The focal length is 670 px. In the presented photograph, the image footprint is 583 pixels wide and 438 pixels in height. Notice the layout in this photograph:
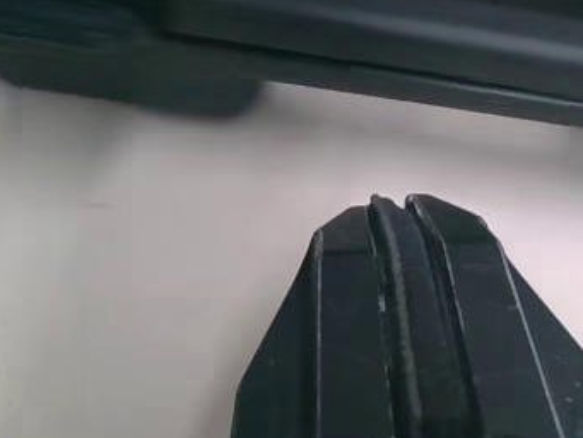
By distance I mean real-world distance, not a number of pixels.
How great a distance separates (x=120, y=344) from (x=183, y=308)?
13 mm

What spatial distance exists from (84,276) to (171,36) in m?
0.05

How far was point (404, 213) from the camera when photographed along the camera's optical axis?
0.263 ft

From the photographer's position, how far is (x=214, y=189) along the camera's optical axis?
5.81 inches

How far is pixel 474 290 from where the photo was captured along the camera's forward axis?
0.218 feet

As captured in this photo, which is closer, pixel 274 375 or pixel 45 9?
pixel 274 375

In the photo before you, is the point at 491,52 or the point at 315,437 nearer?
the point at 315,437

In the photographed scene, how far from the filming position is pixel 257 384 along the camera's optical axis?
0.07m

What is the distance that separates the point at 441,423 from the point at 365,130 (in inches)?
3.96

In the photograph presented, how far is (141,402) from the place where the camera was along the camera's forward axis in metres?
0.13

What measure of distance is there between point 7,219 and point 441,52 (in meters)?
0.10

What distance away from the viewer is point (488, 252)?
71 mm

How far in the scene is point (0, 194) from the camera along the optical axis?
5.90 inches

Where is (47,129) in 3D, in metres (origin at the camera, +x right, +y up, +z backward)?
(-0.056, 0.021, -0.157)

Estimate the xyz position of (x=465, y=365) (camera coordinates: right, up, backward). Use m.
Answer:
(0.016, -0.013, -0.060)

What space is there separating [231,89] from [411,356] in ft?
0.32

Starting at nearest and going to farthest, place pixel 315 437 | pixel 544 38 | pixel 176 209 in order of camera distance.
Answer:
1. pixel 315 437
2. pixel 544 38
3. pixel 176 209

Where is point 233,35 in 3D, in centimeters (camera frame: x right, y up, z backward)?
(-1.1, 3.5, -12.8)

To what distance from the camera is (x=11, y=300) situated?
0.14 metres

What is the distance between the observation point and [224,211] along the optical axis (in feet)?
0.48

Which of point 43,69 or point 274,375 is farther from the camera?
point 43,69

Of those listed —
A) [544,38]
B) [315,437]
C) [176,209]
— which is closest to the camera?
[315,437]
